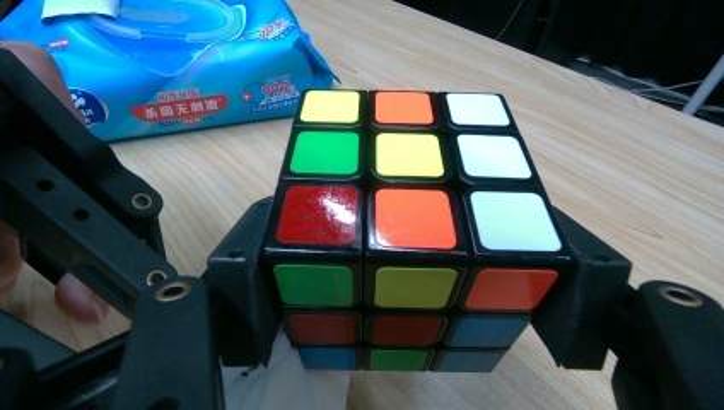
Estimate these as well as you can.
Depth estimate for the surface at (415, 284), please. 3.0in
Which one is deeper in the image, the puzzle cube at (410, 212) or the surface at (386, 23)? the surface at (386, 23)
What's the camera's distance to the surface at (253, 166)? 9.9in
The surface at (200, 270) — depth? 7.4in
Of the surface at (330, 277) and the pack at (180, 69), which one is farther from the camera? the pack at (180, 69)
